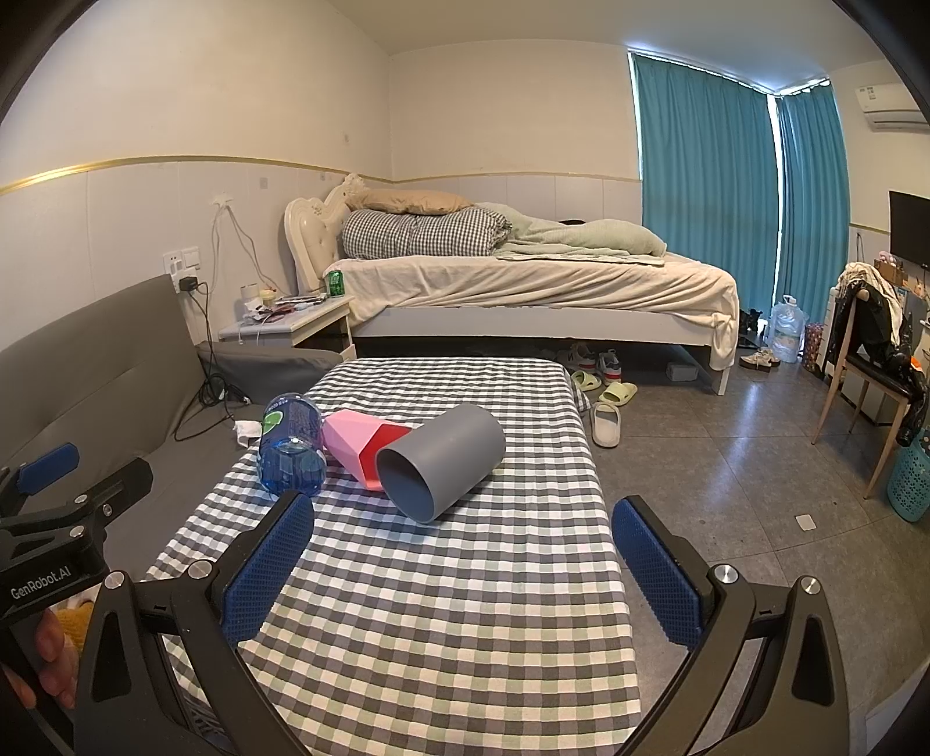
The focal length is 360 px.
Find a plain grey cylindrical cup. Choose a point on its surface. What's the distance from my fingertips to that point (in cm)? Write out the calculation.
Where the fingertips would meet: at (467, 489), depth ≈ 12.9 cm
Plain grey cylindrical cup: at (437, 463), depth ≈ 26.3 cm
Forward = object depth - fingertip depth = 26.3 - 12.9 = 13.4 cm
Right of the fingertips ≈ -2.1 cm
Down from the fingertips ≈ 1.8 cm
Distance = √(forward² + right² + down²) = √(13.4² + (-2.1)² + 1.8²) = 13.7 cm
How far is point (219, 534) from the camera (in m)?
0.25
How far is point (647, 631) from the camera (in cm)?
54.2
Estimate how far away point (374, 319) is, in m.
1.58
